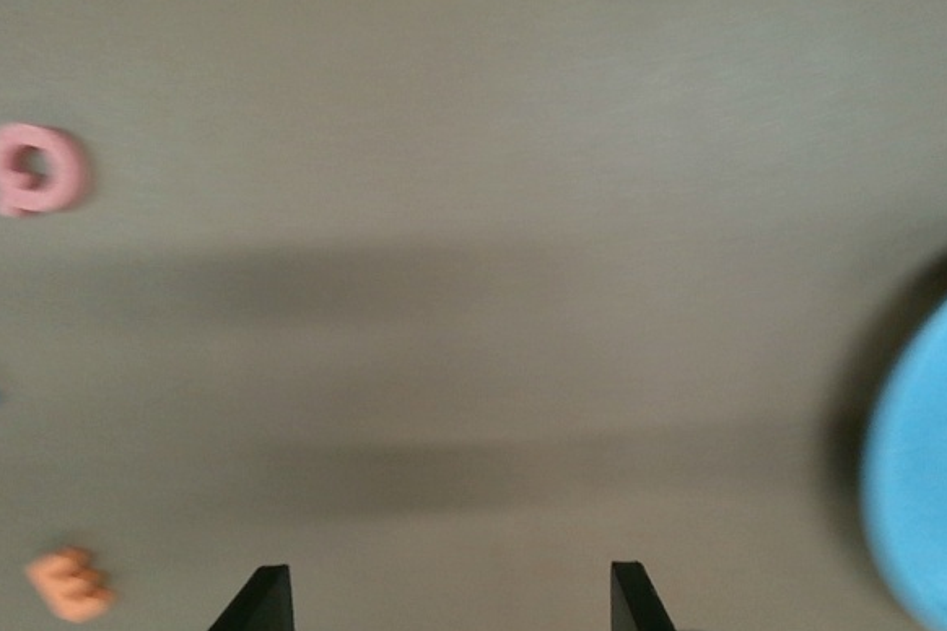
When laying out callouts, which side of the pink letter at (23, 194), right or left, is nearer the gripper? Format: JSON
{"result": "right"}
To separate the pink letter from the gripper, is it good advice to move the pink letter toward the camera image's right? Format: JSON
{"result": "no"}
